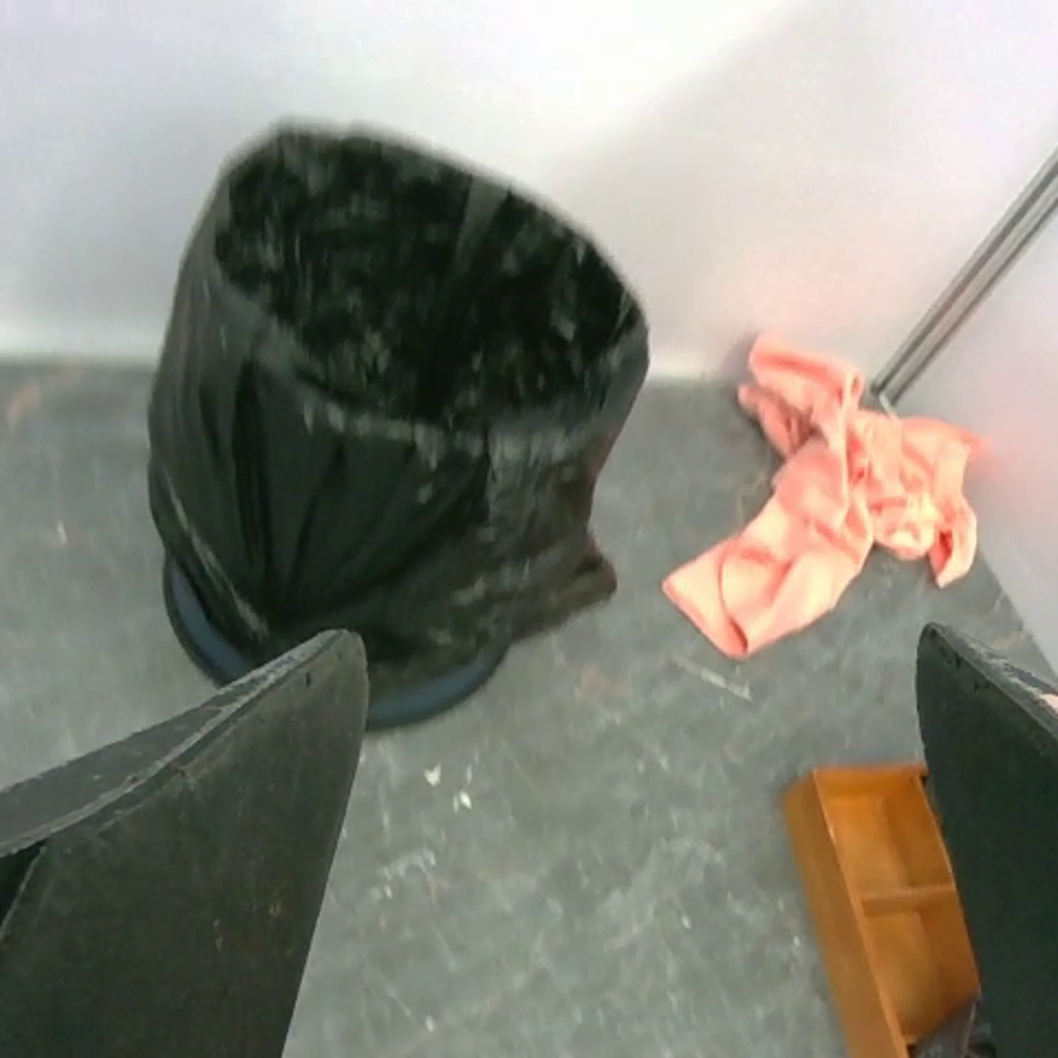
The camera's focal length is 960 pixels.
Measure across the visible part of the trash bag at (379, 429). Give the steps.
Actual size ≈ 21.5 cm
Endpoints: (154, 396), (603, 463)
Size in the image = √((603 - 154)² + (463 - 396)²) = 454 px
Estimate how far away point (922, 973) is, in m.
0.634
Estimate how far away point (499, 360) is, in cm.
59.8
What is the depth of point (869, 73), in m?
0.749
